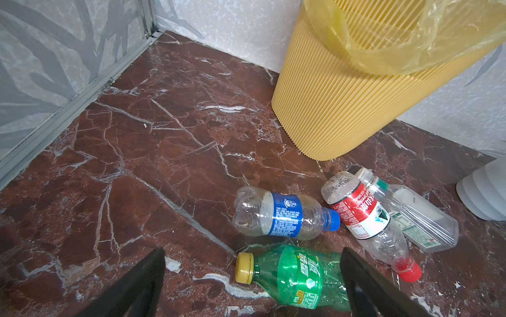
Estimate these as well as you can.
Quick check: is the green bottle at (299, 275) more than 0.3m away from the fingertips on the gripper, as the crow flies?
no
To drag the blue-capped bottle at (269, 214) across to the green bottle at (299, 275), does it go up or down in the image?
down
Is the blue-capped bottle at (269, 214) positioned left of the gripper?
no
